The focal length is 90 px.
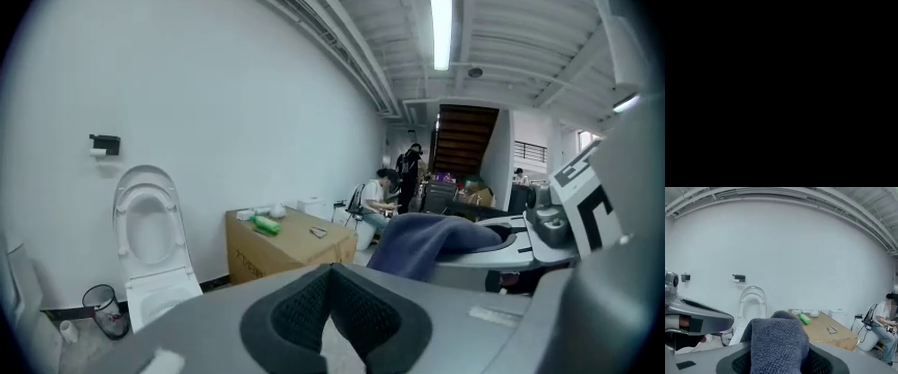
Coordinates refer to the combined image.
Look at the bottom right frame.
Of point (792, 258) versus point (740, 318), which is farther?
point (792, 258)

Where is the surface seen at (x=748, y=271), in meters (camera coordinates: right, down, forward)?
(-0.473, -0.145, 1.226)

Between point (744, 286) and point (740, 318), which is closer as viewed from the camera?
point (740, 318)

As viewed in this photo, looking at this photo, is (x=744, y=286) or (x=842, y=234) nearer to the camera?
(x=744, y=286)

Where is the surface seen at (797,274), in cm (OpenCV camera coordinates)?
(24.2, -10.1, 128.8)

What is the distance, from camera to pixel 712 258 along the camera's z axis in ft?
3.86

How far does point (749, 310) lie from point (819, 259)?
128.0cm

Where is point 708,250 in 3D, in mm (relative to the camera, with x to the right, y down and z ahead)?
(-1181, -538, 1173)

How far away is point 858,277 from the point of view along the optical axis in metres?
1.41

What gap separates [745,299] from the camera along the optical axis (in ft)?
3.15

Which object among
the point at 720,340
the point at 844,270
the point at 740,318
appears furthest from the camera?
the point at 844,270

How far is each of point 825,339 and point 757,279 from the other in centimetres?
110.2

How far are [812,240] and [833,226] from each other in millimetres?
591

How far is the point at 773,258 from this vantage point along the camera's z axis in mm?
1263

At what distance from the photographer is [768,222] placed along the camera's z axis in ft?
4.17

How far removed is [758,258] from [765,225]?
1.792 ft

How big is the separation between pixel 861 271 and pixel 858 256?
0.975 feet

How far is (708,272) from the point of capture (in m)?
1.16

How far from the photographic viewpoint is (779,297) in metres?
1.25

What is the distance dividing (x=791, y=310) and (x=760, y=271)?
721mm

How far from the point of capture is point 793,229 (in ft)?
4.28

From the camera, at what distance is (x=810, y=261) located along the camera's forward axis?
1.31 m

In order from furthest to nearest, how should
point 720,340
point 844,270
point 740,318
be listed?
1. point 844,270
2. point 720,340
3. point 740,318
